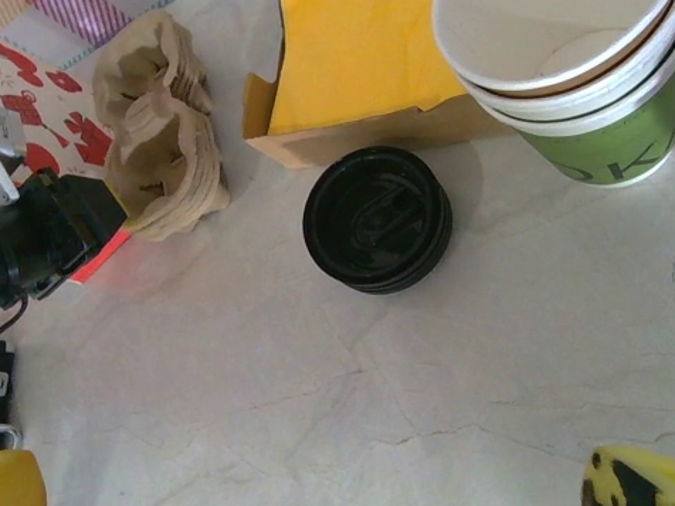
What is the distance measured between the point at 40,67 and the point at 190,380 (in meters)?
0.368

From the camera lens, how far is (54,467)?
54.5 cm

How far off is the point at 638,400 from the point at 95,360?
1.571 feet

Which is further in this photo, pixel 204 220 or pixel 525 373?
pixel 204 220

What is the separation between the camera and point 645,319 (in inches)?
11.47

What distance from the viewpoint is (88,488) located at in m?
0.506

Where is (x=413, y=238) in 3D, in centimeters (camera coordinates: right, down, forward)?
(4.6, -0.8, 34.6)

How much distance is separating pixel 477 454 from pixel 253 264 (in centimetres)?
22.9

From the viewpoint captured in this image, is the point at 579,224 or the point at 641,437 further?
the point at 579,224

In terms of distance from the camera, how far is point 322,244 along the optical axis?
1.178ft

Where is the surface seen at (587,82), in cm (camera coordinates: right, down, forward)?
(8.8, -6.0, 20.3)

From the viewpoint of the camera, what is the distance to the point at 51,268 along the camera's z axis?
0.372m

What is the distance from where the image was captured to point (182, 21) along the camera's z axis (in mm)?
611

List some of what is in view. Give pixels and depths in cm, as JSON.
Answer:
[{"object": "yellow cardboard box", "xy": [352, 26], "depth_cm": 40.8}]

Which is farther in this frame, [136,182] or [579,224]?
[136,182]

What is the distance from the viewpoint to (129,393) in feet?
1.661

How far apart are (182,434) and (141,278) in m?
0.165

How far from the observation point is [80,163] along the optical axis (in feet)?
1.735
